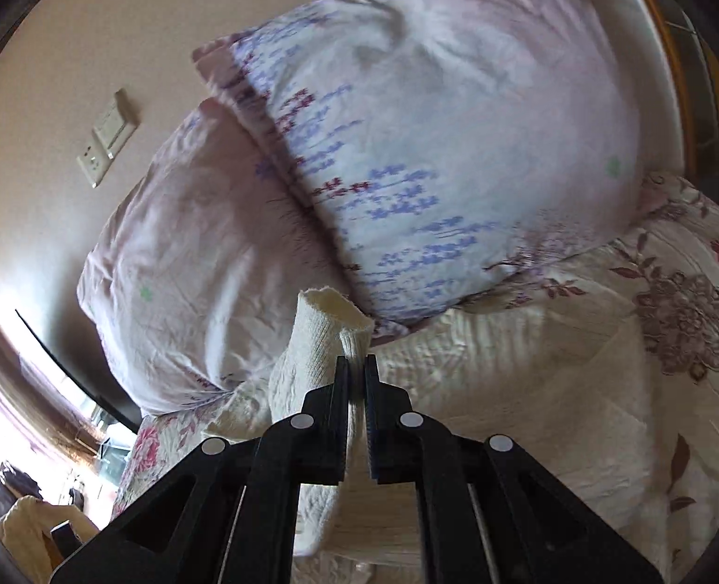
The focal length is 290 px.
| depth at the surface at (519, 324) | 244 mm |
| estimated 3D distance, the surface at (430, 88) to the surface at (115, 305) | 452 mm |
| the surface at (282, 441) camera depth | 66 mm |
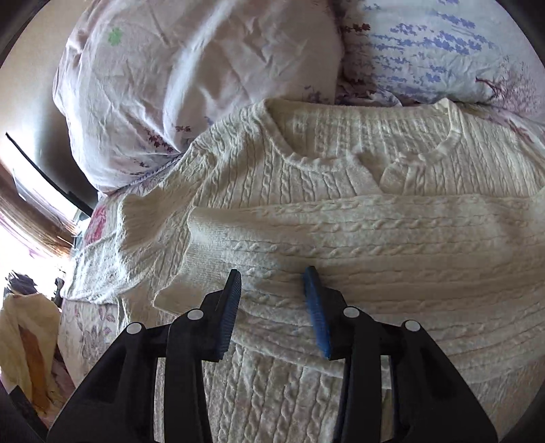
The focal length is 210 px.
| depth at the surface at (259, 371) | 107 mm |
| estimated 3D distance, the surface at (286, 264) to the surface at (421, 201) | 95 mm |
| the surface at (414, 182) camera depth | 130 mm |
